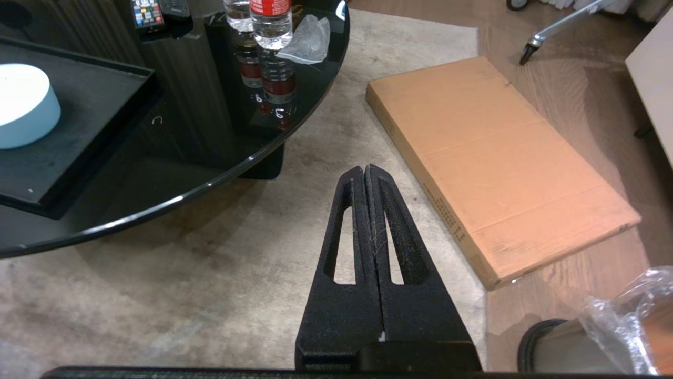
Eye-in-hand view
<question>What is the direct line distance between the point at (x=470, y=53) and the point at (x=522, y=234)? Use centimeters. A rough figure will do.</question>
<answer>76cm.</answer>
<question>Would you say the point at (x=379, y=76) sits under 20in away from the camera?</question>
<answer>No.</answer>
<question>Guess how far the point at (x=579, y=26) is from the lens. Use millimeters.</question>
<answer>1387mm.</answer>
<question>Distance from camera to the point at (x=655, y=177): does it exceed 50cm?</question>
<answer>Yes.</answer>
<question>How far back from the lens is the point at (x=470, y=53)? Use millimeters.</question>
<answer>1240mm.</answer>
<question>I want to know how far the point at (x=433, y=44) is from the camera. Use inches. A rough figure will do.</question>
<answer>49in.</answer>
